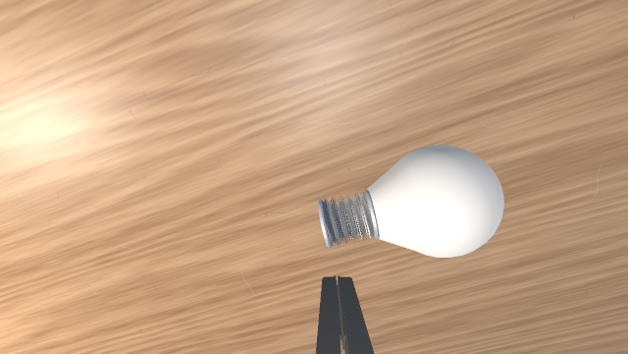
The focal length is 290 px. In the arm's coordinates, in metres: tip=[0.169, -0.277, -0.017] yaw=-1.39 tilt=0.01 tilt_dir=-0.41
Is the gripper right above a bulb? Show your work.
Bulb: at (423, 205)
Going straight down, the gripper lands at: (330, 224)
Gap right in the picture: about 0.037 m
Gap up in the picture: about 0.018 m
Picture right, in the arm's axes = (cos(yaw), sin(yaw)) = (cos(-1.39), sin(-1.39)) = (0.180, -0.984)
Picture up, in the arm's axes = (-sin(yaw), cos(yaw)) = (0.984, 0.180)
Move = gap right * picture right + gap up * picture up = 0.037 * (0.180, -0.984) + 0.018 * (0.984, 0.180) = (0.024, -0.033) m
New position = tip + move = (0.169, -0.277) + (0.024, -0.033) = (0.193, -0.310) m
Distance to move = sqrt(0.024^2 + (-0.033)^2) = 0.041 m
Lined up (within 0.02 m)? 0.041 >= 0.02, so no
